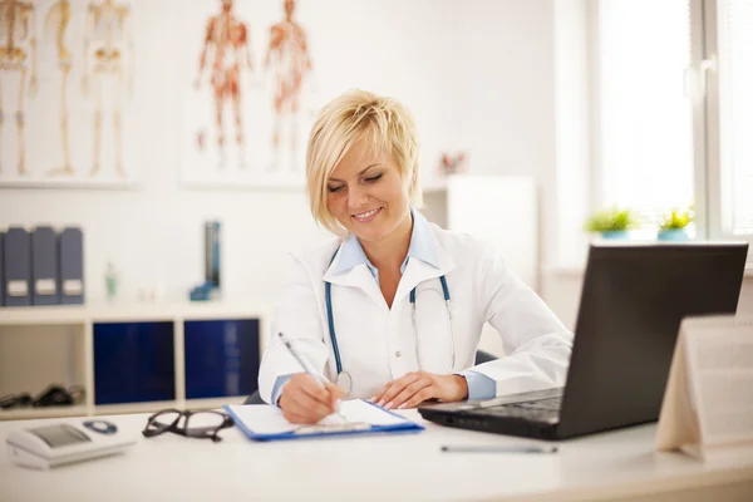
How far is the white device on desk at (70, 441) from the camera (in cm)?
99.9
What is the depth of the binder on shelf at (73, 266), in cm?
315.8
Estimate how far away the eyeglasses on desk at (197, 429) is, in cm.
120.7
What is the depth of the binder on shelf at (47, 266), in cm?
312.9
